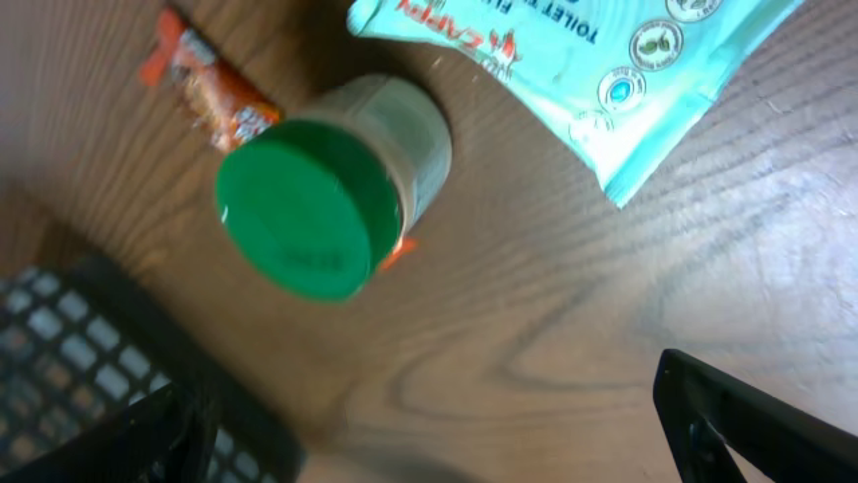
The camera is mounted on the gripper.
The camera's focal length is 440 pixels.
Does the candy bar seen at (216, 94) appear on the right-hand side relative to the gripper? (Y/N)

N

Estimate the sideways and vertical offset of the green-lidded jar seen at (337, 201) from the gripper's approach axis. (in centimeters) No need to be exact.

left: 3 cm, up: 2 cm

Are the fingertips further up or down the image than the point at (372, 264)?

down

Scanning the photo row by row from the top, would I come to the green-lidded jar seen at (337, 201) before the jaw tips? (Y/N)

Y

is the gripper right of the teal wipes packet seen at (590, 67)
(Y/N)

N

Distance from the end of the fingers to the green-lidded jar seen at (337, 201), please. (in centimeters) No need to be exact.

roughly 7 cm

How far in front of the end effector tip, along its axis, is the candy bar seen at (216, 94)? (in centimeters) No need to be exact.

roughly 17 cm

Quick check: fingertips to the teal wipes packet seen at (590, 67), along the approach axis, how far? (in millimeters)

roughly 77 mm

